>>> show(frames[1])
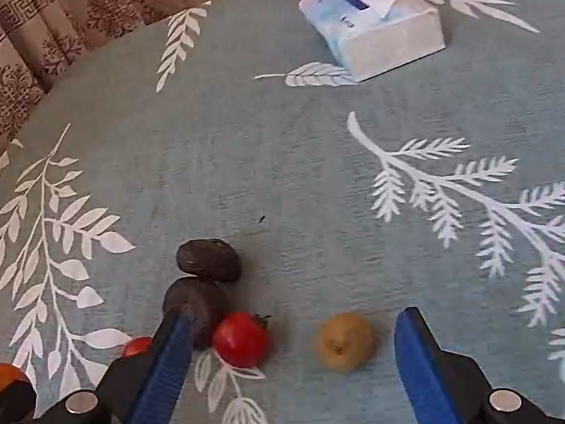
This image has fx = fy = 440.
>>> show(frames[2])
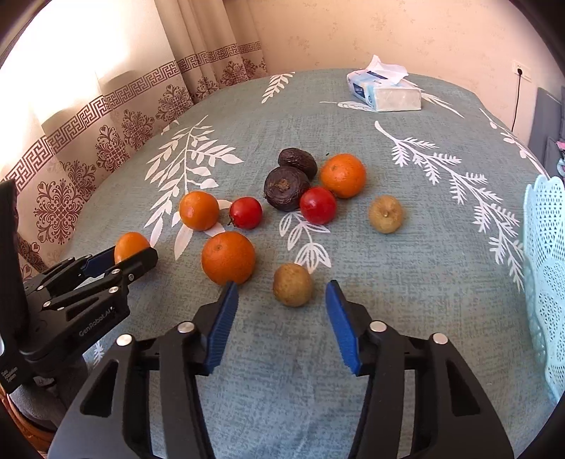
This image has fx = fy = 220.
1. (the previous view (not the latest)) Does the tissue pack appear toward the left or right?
Right
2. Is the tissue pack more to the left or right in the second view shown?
Right
